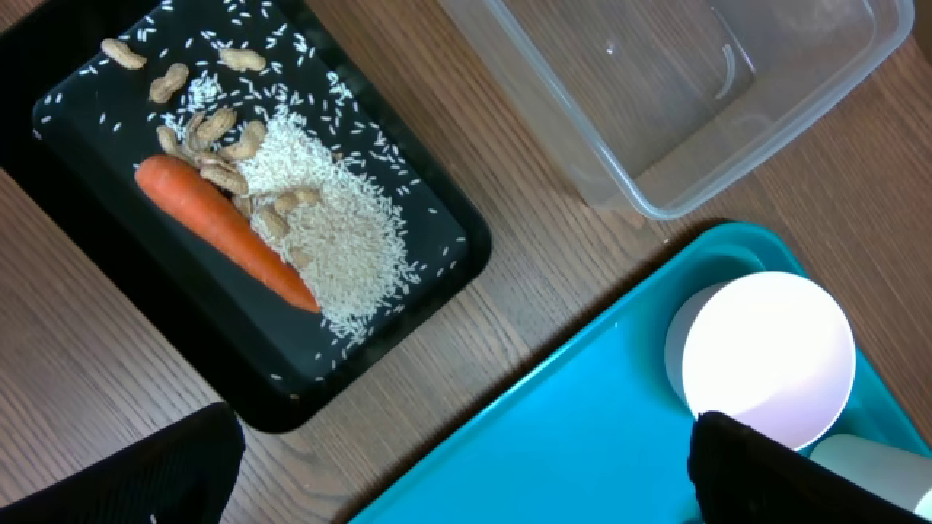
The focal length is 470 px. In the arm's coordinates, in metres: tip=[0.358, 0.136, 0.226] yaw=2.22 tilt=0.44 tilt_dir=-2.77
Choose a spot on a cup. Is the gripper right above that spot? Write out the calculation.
Cup: pixel (759, 351)
Going straight down, the gripper lands at: (423, 302)
Offset right in the image ≈ 0.236 m
Offset up in the image ≈ -0.035 m
Image right, in the arm's axes = (cos(yaw), sin(yaw)) = (cos(2.22), sin(2.22)) = (-0.605, 0.797)
Image up, in the arm's axes = (-sin(yaw), cos(yaw)) = (-0.797, -0.605)
Move = offset right × image right + offset up × image up = 0.236 × (-0.605, 0.797) + (-0.035) × (-0.797, -0.605) = (-0.115, 0.209) m
Goal = tip + move = (0.358, 0.136) + (-0.115, 0.209) = (0.243, 0.345) m
Distance to move = √((-0.115)² + 0.209²) = 0.239 m
Lined up (within 0.02 m)? 0.239 ≥ 0.02, so no
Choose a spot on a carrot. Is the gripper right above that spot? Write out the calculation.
Carrot: pixel (182, 194)
Going straight down, the gripper lands at: (423, 302)
Offset right in the image ≈ -0.144 m
Offset up in the image ≈ 0.068 m
Image right, in the arm's axes = (cos(yaw), sin(yaw)) = (cos(2.22), sin(2.22)) = (-0.605, 0.797)
Image up, in the arm's axes = (-sin(yaw), cos(yaw)) = (-0.797, -0.605)
Move = offset right × image right + offset up × image up = -0.144 × (-0.605, 0.797) + 0.068 × (-0.797, -0.605) = (0.033, -0.156) m
Goal = tip + move = (0.358, 0.136) + (0.033, -0.156) = (0.391, -0.020) m
Distance to move = √(0.033² + (-0.156)²) = 0.159 m
Lined up (within 0.02 m)? 0.159 ≥ 0.02, so no
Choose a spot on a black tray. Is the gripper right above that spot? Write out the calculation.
Black tray: pixel (118, 227)
Going straight down, the gripper lands at: (423, 302)
Offset right in the image ≈ -0.194 m
Offset up in the image ≈ 0.048 m
Image right, in the arm's axes = (cos(yaw), sin(yaw)) = (cos(2.22), sin(2.22)) = (-0.605, 0.797)
Image up, in the arm's axes = (-sin(yaw), cos(yaw)) = (-0.797, -0.605)
Move = offset right × image right + offset up × image up = -0.194 × (-0.605, 0.797) + 0.048 × (-0.797, -0.605) = (0.079, -0.184) m
Goal = tip + move = (0.358, 0.136) + (0.079, -0.184) = (0.437, -0.048) m
Distance to move = √(0.079² + (-0.184)²) = 0.200 m
Lined up (within 0.02 m)? 0.200 ≥ 0.02, so no
